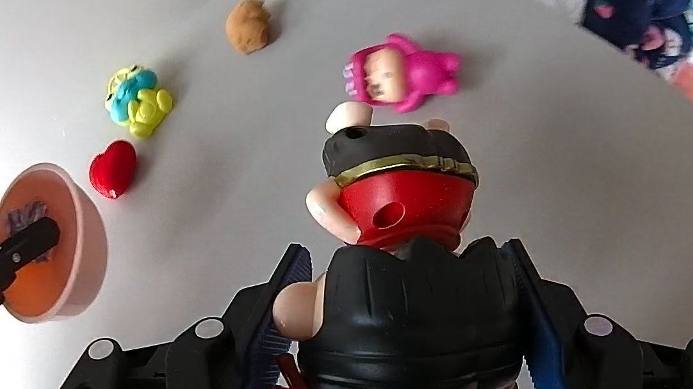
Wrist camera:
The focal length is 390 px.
**Assuming the pink doll stays put, should the red heart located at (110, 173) be carried down or up in the picture to reach it?**
up

**Getting the pink doll to the yellow-and-blue frog means moving it which way on screen, right or left?**
left

**Where is the red heart relative to the pink doll in the image, left or right?**
left

**Is the pink doll less broad than 0.6 inches? Answer yes or no.**
no

**Should the red heart go down or up in the frame in order to reach the yellow-and-blue frog?**
up

